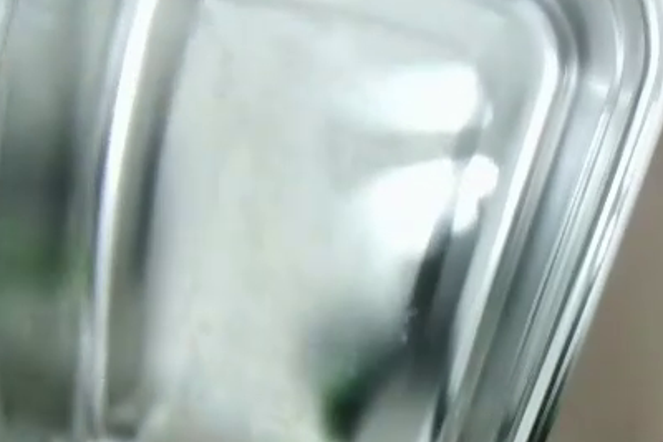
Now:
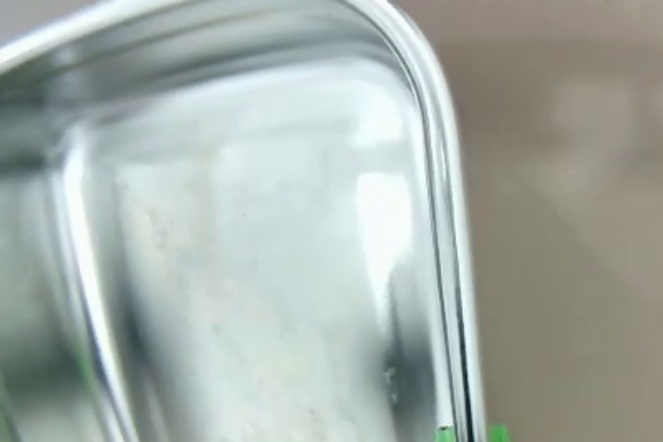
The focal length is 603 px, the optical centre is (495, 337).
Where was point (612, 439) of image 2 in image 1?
out of view
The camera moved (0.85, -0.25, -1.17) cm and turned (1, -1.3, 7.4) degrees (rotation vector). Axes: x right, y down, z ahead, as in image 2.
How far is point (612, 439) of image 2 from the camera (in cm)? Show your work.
Match in image 1: out of view, so can't triangulate
Depth: about 16.7 cm
